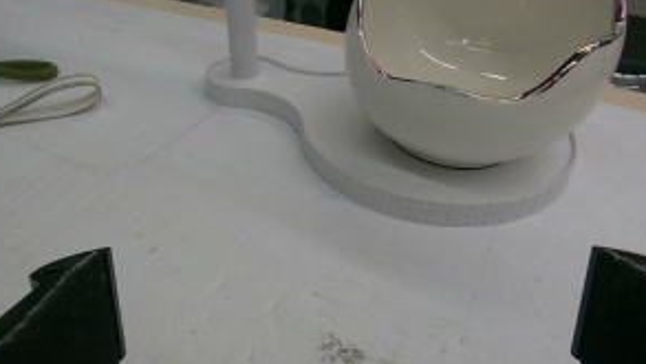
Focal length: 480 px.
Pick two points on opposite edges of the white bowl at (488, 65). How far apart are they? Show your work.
Actual size ~ 11.9 cm
Opposite edges: (349, 75), (611, 75)
Size in the image = 611 - 349 = 262 px
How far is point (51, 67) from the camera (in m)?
0.375
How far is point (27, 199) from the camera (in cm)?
26.6
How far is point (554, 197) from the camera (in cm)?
26.0
